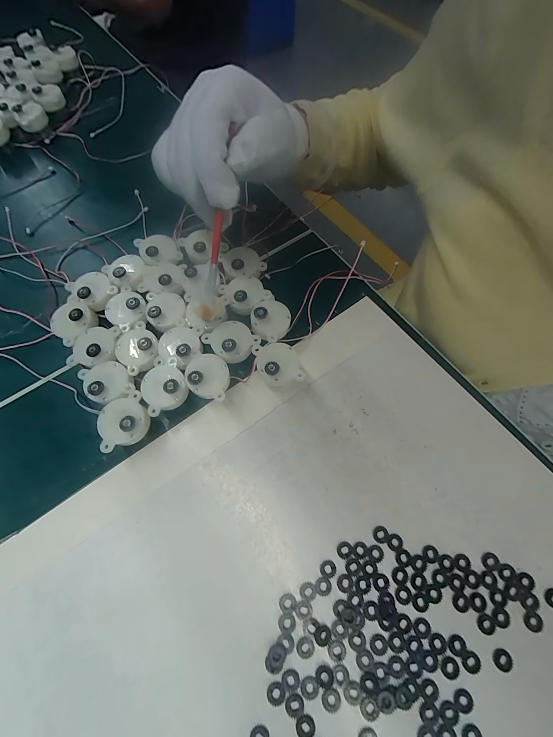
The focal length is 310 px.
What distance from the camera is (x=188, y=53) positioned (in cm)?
80.5

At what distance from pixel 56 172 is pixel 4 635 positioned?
42.3 cm

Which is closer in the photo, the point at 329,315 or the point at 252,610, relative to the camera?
the point at 252,610

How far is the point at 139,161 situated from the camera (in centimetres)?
35.3

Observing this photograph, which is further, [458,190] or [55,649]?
[458,190]

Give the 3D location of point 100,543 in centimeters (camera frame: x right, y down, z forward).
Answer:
(-11.8, 11.9, 20.7)

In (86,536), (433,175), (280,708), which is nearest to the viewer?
(280,708)

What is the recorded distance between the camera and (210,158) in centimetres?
18.8

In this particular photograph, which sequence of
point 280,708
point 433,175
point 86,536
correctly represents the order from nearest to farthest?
point 280,708 → point 86,536 → point 433,175

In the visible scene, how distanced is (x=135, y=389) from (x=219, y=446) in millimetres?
74

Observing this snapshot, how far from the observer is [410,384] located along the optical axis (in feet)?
0.807

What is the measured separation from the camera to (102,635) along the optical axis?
0.614 ft

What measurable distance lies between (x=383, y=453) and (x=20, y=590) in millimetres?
259

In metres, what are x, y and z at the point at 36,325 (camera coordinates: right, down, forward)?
(-0.209, -0.036, 0.272)

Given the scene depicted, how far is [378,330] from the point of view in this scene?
27.2 centimetres

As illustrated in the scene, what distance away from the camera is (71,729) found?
0.551ft

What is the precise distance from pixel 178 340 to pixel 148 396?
4.9 cm

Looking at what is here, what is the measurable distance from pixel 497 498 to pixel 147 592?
24.3 cm

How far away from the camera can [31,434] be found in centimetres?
24.0

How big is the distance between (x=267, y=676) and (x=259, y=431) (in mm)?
146

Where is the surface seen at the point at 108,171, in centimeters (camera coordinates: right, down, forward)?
(-18.8, -21.9, 35.4)

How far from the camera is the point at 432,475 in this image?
222 mm

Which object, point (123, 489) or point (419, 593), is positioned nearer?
point (419, 593)
